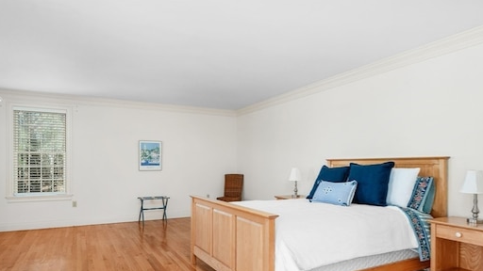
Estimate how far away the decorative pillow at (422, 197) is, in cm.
334.6
